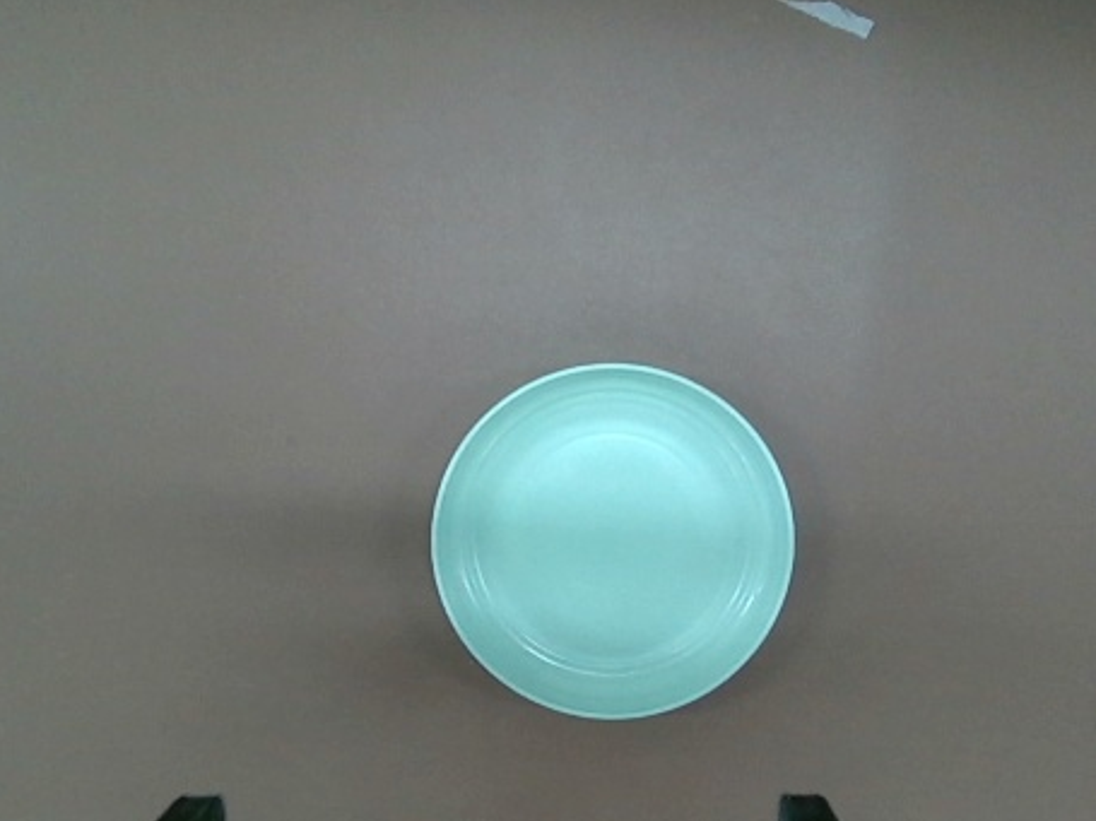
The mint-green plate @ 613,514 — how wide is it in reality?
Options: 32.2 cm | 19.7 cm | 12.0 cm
19.7 cm
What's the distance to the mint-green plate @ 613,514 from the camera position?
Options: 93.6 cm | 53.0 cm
53.0 cm
